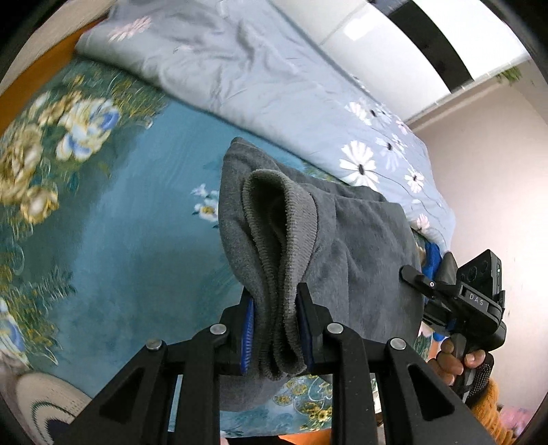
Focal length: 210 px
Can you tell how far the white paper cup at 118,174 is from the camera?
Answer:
no white paper cup visible
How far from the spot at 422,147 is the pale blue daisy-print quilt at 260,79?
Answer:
about 51.7 in
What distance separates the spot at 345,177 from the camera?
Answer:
about 23.8 in
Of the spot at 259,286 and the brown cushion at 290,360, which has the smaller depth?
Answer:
not in frame
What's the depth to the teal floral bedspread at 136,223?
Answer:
about 12.7 in
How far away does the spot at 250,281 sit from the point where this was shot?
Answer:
about 4.2 in
